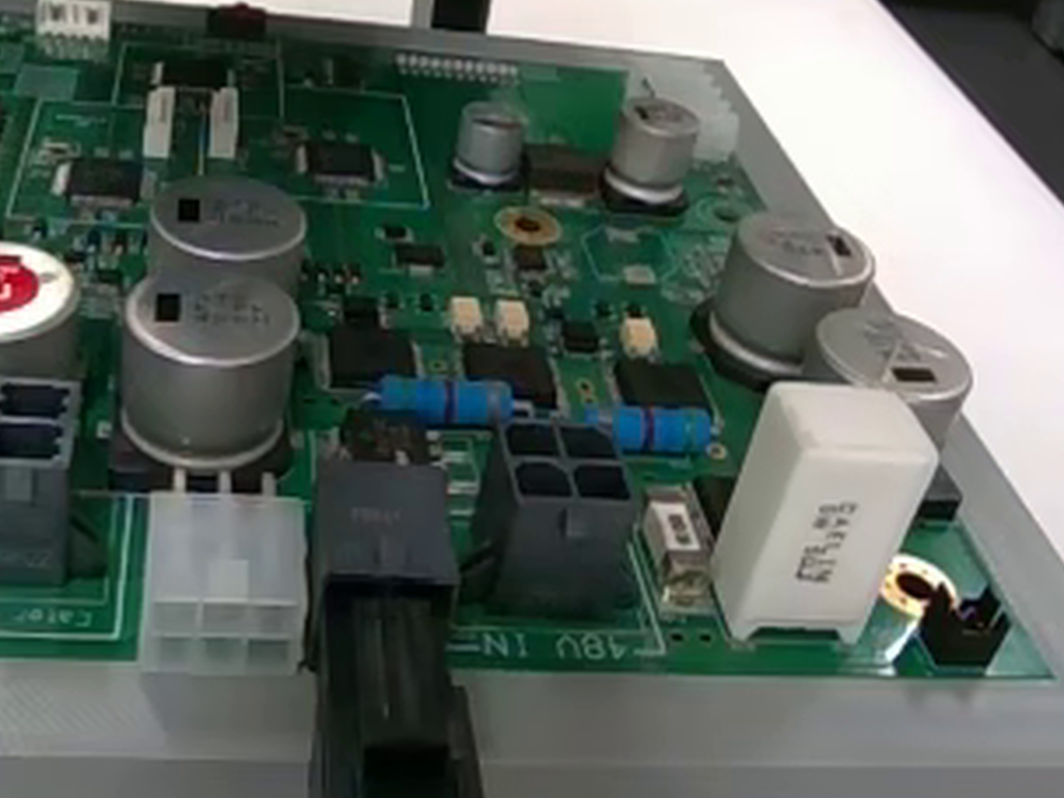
If this photo were rotated 90 degrees counterclockwise, would the black socket at 383,516 end up above or below the white block at 813,502?
A. above B. below
Answer: B.
Suppose a robot must pull the white block at 813,502, not push it, so it ends up further off-centre in the image. Which side of the white block at 813,502 should the gripper hold, left or right?
A. right B. left
Answer: A.
